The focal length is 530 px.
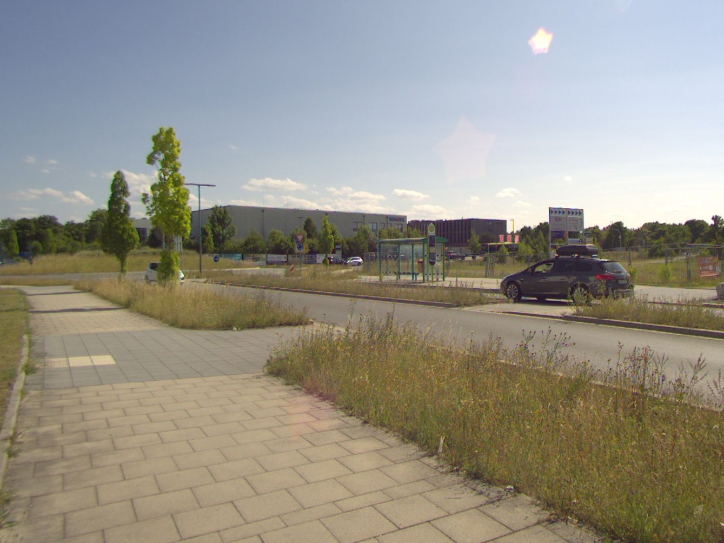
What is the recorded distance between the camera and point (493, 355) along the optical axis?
6.62 metres

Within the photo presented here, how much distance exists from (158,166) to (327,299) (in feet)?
24.4

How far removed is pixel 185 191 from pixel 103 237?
11105 millimetres

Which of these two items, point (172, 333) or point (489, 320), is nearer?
point (172, 333)

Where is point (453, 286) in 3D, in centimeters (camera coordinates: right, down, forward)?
(300, 46, 1708)

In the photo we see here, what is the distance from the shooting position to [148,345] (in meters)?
9.71

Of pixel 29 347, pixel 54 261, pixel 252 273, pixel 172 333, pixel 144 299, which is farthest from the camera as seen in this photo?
pixel 54 261

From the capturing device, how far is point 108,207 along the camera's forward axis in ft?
94.2

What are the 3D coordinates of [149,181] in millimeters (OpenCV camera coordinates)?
(-7299, -3016, 19243)

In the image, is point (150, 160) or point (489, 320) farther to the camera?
point (150, 160)

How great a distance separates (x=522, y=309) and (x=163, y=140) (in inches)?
541

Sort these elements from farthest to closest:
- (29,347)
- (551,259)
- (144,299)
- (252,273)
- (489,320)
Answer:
(252,273) > (551,259) > (144,299) > (489,320) > (29,347)

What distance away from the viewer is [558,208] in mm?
21712

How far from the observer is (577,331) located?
10051 mm

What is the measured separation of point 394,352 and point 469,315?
604cm

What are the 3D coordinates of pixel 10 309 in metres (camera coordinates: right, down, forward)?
(-9.45, 0.98, 15.41)

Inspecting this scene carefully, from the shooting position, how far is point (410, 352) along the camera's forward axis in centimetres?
771

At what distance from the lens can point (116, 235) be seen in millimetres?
28720

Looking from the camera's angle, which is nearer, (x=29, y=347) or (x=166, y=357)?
(x=166, y=357)

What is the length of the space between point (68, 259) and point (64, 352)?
49.7 m

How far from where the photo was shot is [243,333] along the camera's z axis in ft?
37.2

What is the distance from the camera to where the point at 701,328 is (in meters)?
9.44

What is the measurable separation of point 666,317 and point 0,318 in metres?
14.9
